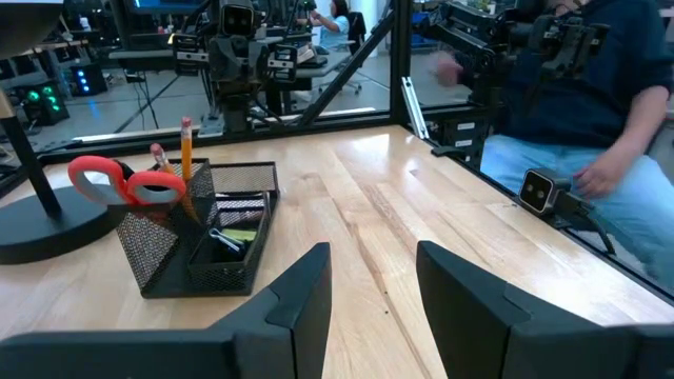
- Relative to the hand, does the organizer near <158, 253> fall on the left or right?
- Left.
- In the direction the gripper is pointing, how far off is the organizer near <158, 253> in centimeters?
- 19.1 cm.
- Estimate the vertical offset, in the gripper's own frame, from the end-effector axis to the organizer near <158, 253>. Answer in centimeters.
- 11.1 cm down.
